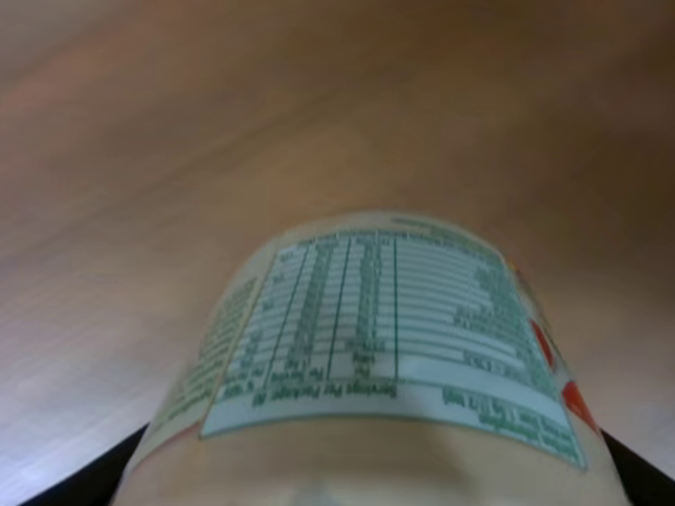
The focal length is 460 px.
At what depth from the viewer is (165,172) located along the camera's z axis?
11.44 inches

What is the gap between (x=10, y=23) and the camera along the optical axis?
0.901 ft

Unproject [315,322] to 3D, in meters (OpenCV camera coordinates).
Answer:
(-0.003, 0.009, 0.060)

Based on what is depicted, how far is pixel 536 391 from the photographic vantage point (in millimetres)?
59

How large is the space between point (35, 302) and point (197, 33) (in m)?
0.195

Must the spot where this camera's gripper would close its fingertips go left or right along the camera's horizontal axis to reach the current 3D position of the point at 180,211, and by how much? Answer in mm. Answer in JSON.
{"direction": "left", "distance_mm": 103}

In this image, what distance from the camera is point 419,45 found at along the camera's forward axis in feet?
0.949

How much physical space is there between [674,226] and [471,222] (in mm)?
124

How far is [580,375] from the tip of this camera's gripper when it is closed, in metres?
0.211

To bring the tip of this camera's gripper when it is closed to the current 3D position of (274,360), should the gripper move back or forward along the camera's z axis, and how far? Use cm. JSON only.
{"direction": "back", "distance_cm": 3.8}

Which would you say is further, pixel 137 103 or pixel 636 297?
pixel 137 103

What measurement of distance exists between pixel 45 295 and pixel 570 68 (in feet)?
1.162

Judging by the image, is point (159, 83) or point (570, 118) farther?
point (159, 83)

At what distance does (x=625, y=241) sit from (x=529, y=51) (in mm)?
135

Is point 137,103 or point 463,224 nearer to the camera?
point 463,224

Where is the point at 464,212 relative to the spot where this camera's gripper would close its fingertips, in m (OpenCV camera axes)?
(0.070, -0.059, 0.178)

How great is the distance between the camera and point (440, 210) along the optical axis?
27.4 cm

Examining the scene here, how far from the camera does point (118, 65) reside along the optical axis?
30.2 cm

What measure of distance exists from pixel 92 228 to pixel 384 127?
0.190m

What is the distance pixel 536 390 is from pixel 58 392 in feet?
0.969

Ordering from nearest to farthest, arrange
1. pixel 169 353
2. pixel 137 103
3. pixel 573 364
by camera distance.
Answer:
pixel 573 364
pixel 169 353
pixel 137 103

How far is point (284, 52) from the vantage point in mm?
295

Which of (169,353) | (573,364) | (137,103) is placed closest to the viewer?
(573,364)

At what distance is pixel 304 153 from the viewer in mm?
285

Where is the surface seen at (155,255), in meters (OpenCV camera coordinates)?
(-0.109, 0.001, 0.284)

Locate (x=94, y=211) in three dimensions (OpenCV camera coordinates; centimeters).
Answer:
(-14.8, -2.6, 29.1)

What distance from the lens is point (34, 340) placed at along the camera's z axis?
283 mm
